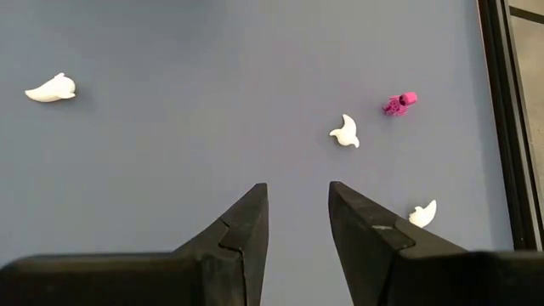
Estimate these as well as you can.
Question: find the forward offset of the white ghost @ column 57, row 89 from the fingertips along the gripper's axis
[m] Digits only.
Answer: 0.104

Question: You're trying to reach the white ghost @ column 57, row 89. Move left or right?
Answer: left

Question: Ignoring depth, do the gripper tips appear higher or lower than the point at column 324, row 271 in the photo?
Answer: higher

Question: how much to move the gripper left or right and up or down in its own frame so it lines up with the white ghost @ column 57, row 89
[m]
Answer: left 0.164; up 0.028

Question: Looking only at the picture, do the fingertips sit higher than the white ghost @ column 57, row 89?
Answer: no

